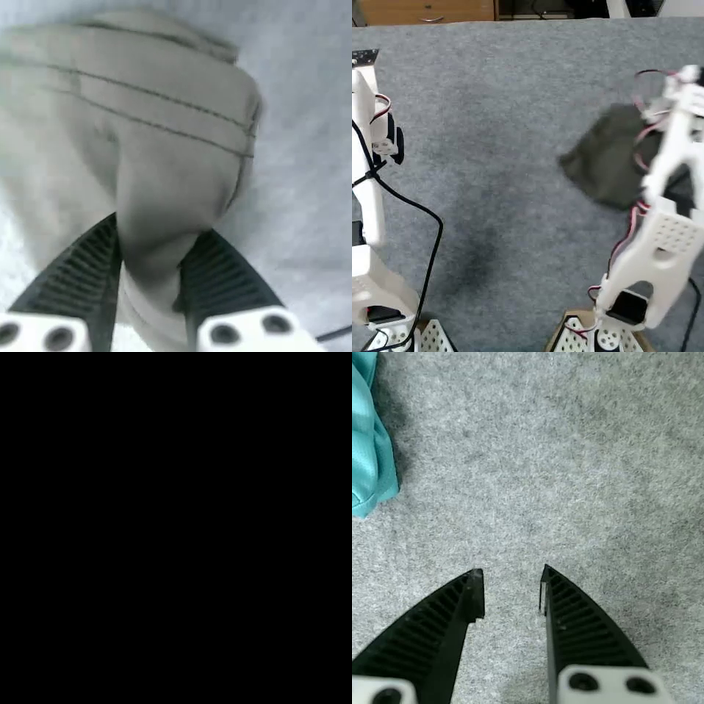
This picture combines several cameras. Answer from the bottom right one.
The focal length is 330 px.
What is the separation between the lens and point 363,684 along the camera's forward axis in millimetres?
70

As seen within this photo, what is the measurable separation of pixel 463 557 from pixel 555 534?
63mm

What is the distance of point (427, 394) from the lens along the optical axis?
0.18 meters

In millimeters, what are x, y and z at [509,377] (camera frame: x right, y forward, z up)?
(-10, 180, 82)

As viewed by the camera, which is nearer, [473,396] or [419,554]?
[473,396]

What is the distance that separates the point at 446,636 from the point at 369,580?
157 millimetres

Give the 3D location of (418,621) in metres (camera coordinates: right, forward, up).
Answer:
(-0.032, 0.097, -0.028)

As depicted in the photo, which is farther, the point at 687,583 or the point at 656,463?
the point at 687,583

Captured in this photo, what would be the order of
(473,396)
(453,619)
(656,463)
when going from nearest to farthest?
1. (453,619)
2. (473,396)
3. (656,463)

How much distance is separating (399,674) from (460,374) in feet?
0.51

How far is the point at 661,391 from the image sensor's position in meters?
0.19

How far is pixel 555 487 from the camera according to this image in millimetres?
207

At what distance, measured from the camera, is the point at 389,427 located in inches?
7.21

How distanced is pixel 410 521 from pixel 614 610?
15.7cm

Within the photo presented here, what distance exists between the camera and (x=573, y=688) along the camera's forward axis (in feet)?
0.24

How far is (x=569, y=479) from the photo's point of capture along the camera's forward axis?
0.676ft

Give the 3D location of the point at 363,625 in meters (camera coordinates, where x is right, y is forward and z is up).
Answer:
(-0.123, 0.241, -0.073)

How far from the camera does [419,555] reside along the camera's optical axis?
0.720 ft

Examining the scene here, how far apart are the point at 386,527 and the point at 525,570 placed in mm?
97

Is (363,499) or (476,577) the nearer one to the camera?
(476,577)

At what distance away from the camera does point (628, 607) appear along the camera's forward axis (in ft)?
0.82

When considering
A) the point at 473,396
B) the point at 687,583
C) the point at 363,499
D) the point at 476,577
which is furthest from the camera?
the point at 687,583

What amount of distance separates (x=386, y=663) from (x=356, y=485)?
102 mm
